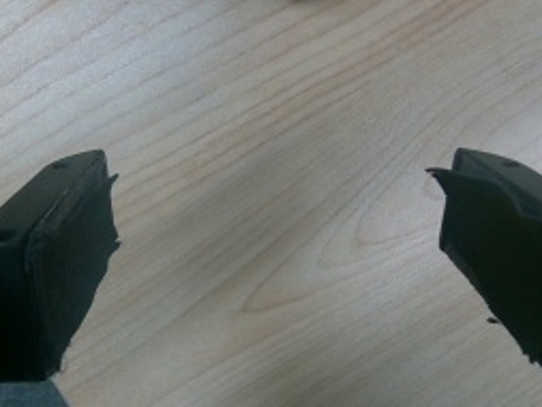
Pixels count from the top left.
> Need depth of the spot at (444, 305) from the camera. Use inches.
Somewhere near 6.8 inches.
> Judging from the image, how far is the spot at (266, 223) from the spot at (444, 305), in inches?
Looks like 2.8 inches.
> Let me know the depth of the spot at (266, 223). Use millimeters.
Its depth is about 168 millimeters.
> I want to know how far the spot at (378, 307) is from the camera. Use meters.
Depth: 0.172 meters.
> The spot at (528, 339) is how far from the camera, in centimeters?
8.5 centimeters.
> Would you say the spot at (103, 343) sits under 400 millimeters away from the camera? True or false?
true
